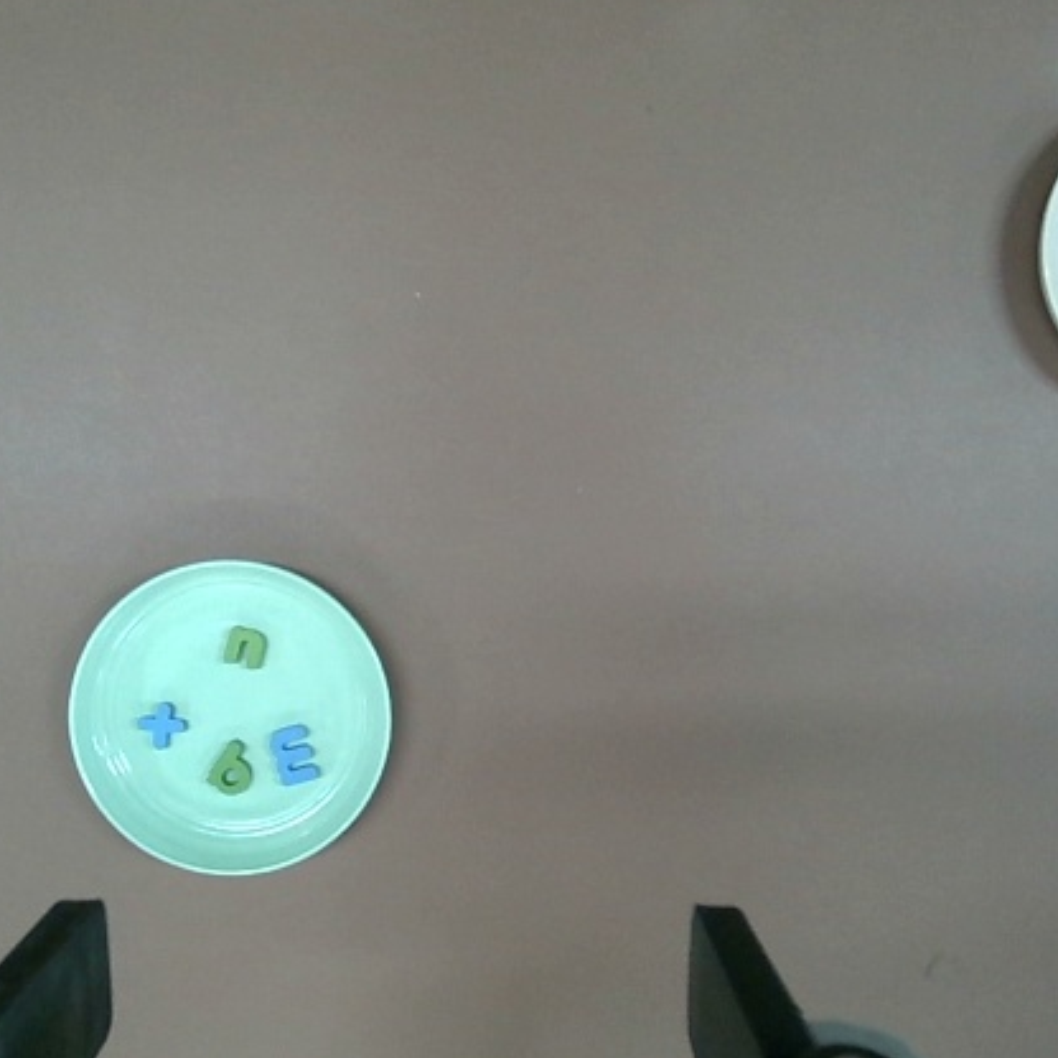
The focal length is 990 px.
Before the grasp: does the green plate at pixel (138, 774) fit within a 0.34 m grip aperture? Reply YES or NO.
YES
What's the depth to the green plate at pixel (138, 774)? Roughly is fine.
0.63 m
